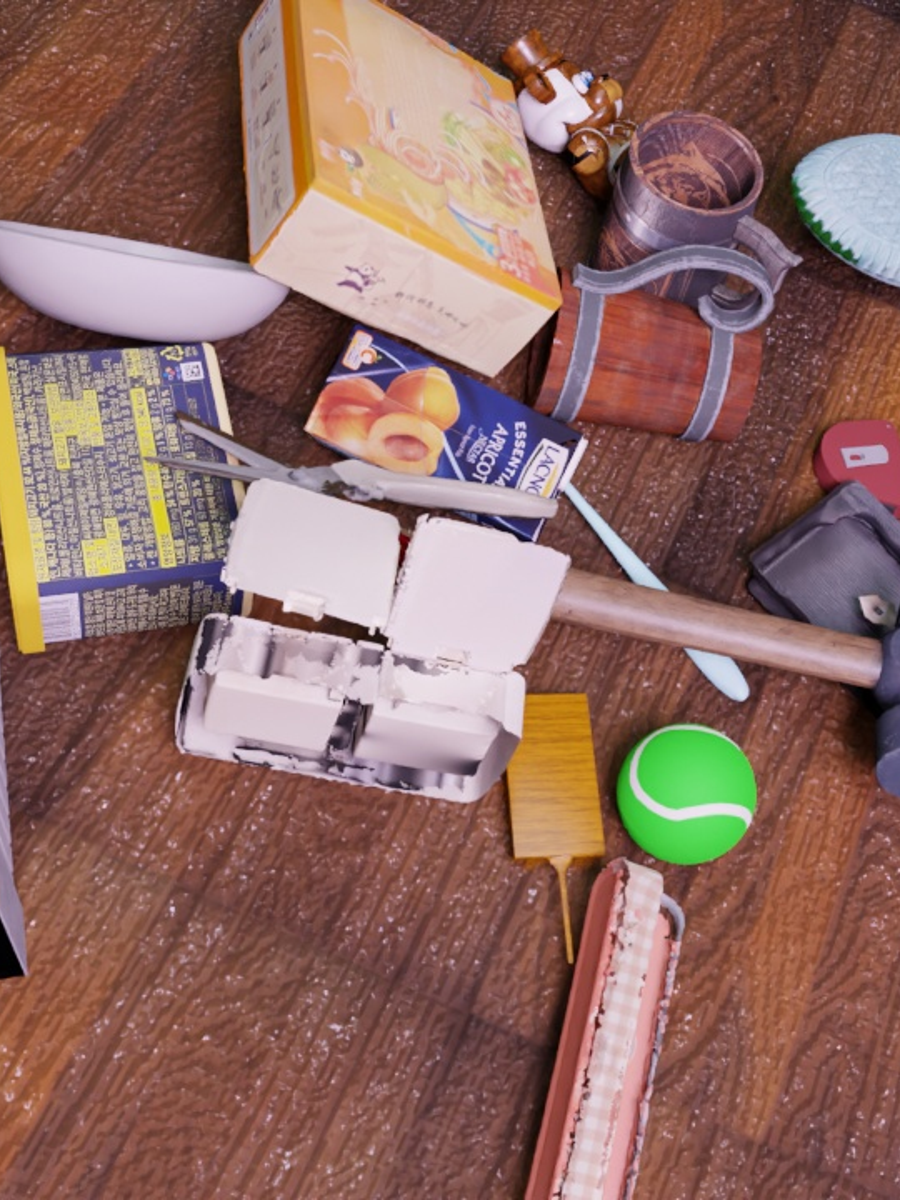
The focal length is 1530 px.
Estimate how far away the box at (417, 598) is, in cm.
64.8
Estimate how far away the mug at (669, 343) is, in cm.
80.9
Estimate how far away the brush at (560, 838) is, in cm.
71.8
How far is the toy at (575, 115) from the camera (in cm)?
89.9
